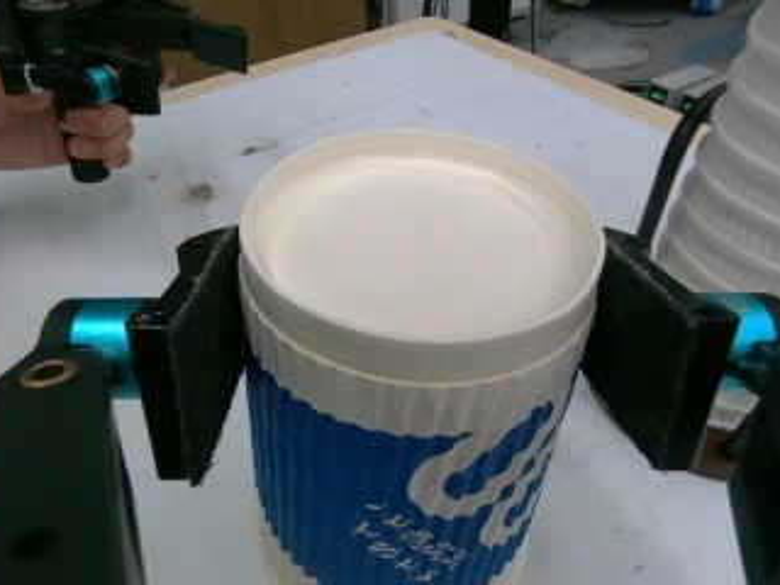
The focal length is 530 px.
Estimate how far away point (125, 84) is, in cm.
24.3
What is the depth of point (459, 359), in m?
0.070
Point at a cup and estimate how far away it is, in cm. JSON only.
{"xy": [420, 242], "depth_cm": 8.6}
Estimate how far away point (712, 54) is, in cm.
200.1
